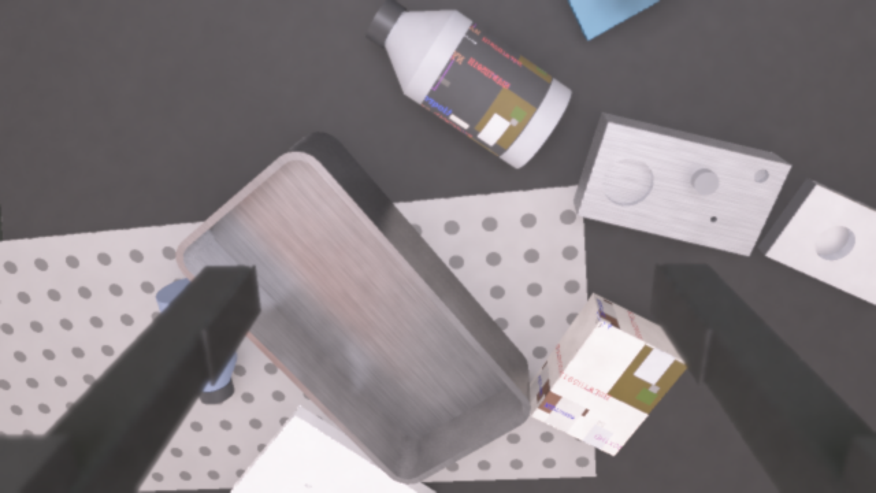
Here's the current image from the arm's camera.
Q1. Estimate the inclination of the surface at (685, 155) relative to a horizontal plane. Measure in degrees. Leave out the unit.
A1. 0

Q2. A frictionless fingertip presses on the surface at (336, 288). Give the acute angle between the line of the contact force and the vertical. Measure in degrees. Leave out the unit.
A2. 0

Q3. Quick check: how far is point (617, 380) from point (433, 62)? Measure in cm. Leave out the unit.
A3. 27.8

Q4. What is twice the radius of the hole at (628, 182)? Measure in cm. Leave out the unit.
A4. 3.5

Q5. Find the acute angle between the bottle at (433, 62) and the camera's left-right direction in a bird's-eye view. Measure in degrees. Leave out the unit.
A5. 33

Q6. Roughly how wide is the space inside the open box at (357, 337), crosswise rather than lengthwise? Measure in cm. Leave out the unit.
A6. 13.2

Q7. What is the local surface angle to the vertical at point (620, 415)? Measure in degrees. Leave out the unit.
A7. 90

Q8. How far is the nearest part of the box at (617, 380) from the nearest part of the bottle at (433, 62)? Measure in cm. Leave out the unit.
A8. 13.2

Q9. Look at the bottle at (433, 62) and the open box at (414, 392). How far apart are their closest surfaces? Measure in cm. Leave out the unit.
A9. 7.0

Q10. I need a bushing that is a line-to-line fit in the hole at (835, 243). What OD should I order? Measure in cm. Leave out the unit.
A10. 2.8

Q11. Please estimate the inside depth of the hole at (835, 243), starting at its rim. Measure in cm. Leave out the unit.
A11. 1.0

